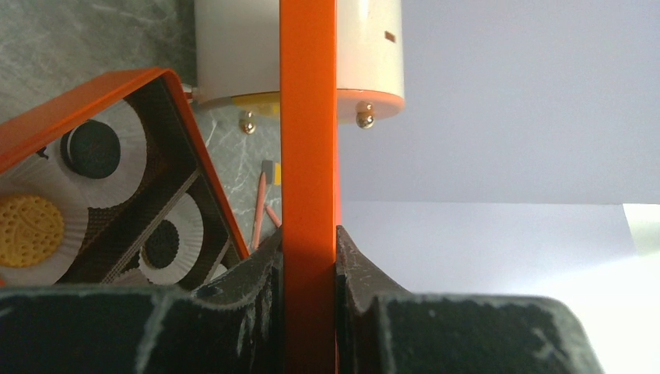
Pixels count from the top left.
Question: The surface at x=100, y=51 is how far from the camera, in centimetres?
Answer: 28.5 cm

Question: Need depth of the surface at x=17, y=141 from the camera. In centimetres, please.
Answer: 18.6 cm

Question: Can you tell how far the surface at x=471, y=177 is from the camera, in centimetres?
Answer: 94.3 cm

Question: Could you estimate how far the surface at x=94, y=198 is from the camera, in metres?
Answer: 0.264 m

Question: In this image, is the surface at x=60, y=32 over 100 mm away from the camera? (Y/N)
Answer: Y

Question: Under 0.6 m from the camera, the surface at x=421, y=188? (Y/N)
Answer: N

